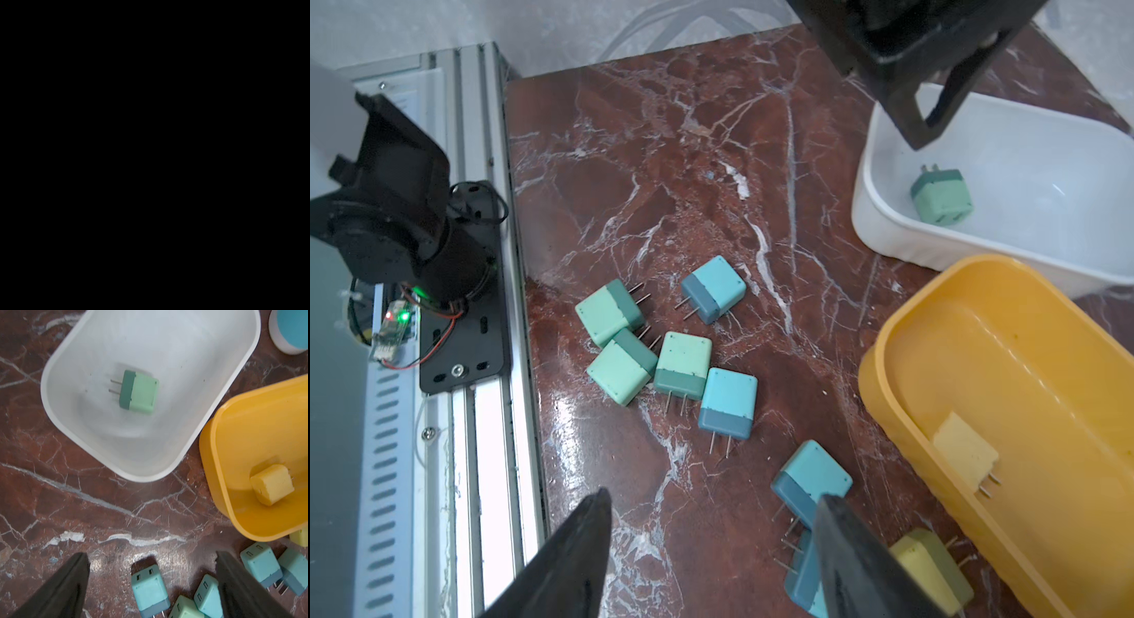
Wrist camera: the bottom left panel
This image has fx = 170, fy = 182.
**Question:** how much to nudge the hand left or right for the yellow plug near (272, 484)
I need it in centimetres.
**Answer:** 16.9 centimetres right

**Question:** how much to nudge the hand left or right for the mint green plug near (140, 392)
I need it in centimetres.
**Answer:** 1.3 centimetres left

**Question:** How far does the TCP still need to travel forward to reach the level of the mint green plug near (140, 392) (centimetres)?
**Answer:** around 16.8 centimetres

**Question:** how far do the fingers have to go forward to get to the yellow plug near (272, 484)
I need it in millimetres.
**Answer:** around 140 millimetres

